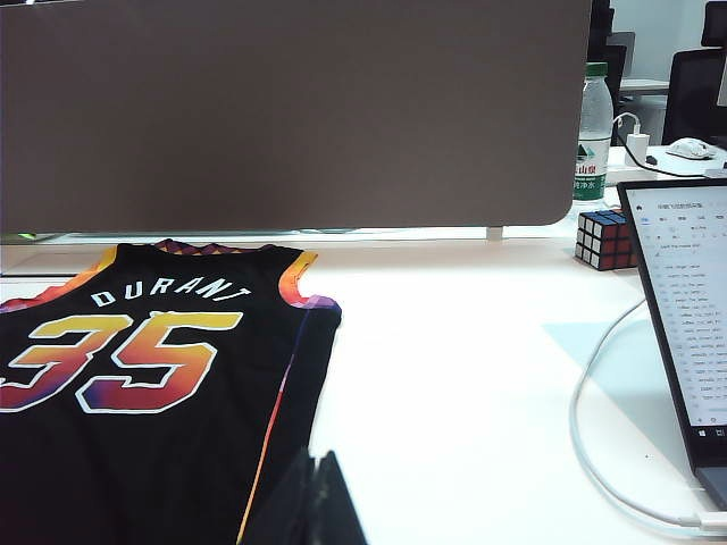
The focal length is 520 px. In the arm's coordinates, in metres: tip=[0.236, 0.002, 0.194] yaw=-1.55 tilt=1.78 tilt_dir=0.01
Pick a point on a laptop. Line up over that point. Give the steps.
Laptop: at (687, 329)
Going straight down, the gripper lands: below the image
Error right in the image ≈ 0.215 m
Error up in the image ≈ 0.242 m
Image right, in the arm's axes = (cos(yaw), sin(yaw)) = (cos(-1.55), sin(-1.55)) = (0.021, -1.000)
Image up, in the arm's axes = (-sin(yaw), cos(yaw)) = (1.000, 0.021)
Move = error right × image right + error up × image up = 0.215 × (0.021, -1.000) + 0.242 × (1.000, 0.021) = (0.247, -0.210) m
Target = tip + move = (0.236, 0.002) + (0.247, -0.210) = (0.483, -0.208) m
Distance to move = √(0.247² + (-0.210)²) = 0.324 m
Lined up before the move (within 0.02 m)? 0.324 ≥ 0.02, so no
